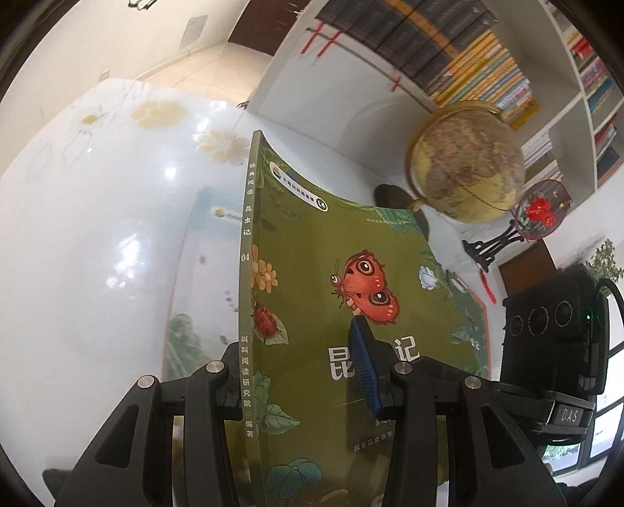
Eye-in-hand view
the black carved stand at (498, 244) vs the surface at (222, 257) nearer camera: the surface at (222, 257)
distance camera to the surface at (187, 100): 0.272 metres
the surface at (158, 402) depth value: 0.058 metres
the surface at (465, 187) camera range: 0.245 metres
the surface at (167, 77) depth (from camera): 1.390 metres
the surface at (420, 364) z distance from camera: 0.086 metres
range to the surface at (391, 309): 0.146 metres
